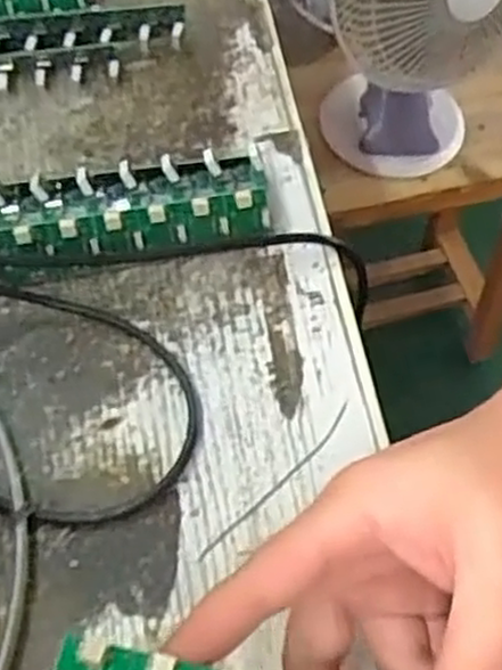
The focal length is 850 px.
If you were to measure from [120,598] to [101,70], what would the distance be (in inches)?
11.57

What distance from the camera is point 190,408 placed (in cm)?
35.8

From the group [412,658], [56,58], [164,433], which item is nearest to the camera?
[412,658]

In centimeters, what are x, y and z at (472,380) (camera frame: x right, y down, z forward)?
(31.6, 6.5, 119.2)

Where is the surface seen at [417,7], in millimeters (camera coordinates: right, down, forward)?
(131, -256, 670)

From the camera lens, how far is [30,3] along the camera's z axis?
48.4 cm

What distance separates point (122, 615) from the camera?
1.019 ft

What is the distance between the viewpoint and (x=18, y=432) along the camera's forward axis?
1.166ft

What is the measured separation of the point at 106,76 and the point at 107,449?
0.740 ft

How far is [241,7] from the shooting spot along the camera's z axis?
50.3cm

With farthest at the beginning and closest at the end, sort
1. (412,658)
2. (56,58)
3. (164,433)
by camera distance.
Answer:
(56,58) > (164,433) > (412,658)

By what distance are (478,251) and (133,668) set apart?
40.07 inches

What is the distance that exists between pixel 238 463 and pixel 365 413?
57 millimetres

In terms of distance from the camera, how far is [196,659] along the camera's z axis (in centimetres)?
24.4

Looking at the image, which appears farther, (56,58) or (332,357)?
(56,58)

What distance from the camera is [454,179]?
85.9 cm

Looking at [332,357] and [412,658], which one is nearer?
[412,658]

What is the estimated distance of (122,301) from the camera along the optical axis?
392 mm

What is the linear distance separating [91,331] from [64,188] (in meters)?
0.071

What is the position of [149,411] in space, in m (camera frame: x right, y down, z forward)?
(-0.042, 0.033, 0.360)

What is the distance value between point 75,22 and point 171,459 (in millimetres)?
251

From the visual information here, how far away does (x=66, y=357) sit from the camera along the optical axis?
375 millimetres
